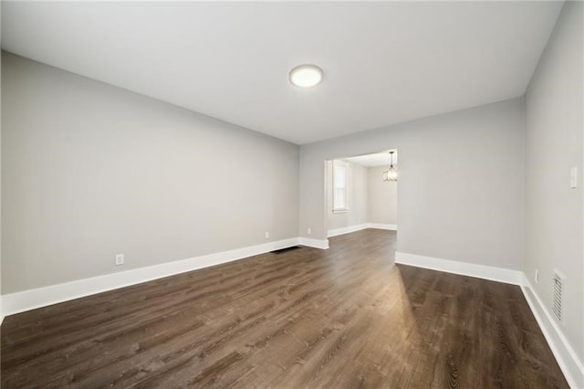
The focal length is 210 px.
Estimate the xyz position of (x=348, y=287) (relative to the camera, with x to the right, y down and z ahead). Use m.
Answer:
(0.70, 1.16, 2.65)

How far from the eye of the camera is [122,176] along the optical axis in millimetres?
2635

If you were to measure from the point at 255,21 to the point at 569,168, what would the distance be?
7.90 feet

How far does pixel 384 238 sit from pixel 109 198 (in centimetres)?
602

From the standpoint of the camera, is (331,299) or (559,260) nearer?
(559,260)

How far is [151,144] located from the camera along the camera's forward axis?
9.46ft

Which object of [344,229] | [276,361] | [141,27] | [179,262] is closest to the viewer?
[276,361]

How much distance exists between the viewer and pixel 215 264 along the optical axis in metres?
3.53

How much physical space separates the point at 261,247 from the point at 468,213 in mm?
3526

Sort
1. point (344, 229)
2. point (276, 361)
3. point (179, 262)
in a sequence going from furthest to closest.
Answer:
point (344, 229)
point (179, 262)
point (276, 361)

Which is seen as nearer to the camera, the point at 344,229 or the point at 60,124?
the point at 60,124

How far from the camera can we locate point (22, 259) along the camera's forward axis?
6.66 feet

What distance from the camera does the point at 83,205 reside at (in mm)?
2361

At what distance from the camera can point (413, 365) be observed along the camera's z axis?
1365 mm

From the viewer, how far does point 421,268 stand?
3.38 meters

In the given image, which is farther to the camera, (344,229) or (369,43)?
(344,229)

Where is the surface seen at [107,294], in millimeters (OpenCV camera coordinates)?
(-2098, 1134, 2396)

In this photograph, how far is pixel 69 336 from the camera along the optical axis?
1.68 meters

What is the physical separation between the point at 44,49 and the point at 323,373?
3562 millimetres

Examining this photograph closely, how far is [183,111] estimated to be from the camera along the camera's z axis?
3.22 metres

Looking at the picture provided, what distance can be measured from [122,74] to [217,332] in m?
2.83

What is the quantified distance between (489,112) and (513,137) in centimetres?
45

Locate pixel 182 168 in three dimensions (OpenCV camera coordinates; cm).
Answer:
(-166, -39, 319)
